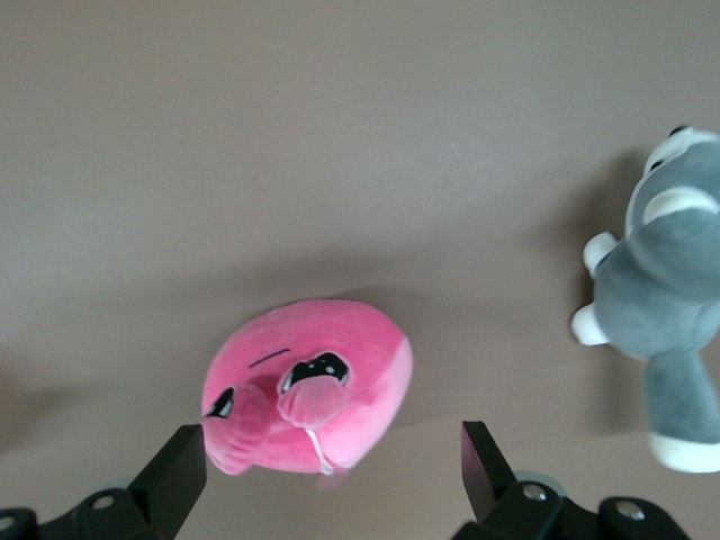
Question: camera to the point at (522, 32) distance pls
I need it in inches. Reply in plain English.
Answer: Estimated at 16.1in.

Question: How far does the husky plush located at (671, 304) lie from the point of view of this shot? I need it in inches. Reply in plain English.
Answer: I'd estimate 13.5in.

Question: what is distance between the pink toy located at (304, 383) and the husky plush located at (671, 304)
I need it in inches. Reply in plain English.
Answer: I get 11.6in.

